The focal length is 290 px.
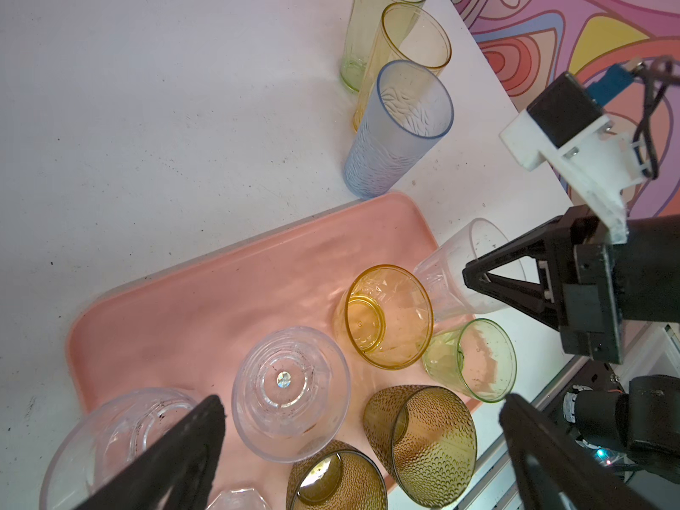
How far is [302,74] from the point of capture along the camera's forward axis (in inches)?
16.23

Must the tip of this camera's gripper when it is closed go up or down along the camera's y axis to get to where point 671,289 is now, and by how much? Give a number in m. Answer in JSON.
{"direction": "up", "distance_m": 0.032}

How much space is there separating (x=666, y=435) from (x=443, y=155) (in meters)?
0.394

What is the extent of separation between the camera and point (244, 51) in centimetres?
39.5

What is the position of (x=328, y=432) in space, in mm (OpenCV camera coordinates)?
(-7, 123, 217)

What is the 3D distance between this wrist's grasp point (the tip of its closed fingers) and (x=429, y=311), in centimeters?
17.3

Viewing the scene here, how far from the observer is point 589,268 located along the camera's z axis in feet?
0.489

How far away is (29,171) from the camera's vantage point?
11.33 inches

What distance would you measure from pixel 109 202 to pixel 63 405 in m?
0.167

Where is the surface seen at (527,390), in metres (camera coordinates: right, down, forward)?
(0.249, 0.168, 0.362)

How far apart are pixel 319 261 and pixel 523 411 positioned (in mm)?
266

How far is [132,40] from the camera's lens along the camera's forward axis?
13.99 inches

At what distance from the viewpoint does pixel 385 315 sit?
32.6cm

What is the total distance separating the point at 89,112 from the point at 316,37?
1.025 ft

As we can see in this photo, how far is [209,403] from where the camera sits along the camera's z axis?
0.302 feet

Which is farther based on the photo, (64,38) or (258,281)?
(64,38)

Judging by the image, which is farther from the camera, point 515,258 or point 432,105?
point 432,105

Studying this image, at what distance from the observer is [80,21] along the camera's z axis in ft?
1.131

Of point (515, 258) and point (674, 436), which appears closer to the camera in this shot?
point (515, 258)

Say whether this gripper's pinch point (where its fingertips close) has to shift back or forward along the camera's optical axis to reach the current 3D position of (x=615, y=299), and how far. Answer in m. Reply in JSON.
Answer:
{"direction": "forward", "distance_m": 0.052}

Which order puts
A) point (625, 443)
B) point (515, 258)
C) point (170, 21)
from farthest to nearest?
1. point (170, 21)
2. point (625, 443)
3. point (515, 258)

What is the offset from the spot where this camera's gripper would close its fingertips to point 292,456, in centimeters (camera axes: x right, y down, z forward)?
(-3.9, 7.9, 10.4)

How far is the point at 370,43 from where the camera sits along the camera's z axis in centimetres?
35.4

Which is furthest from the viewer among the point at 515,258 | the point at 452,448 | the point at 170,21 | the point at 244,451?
the point at 170,21

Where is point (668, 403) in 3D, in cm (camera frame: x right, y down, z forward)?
(33.0, 14.0, 26.3)

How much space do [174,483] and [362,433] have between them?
25.2cm

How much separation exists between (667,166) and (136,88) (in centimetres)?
75.3
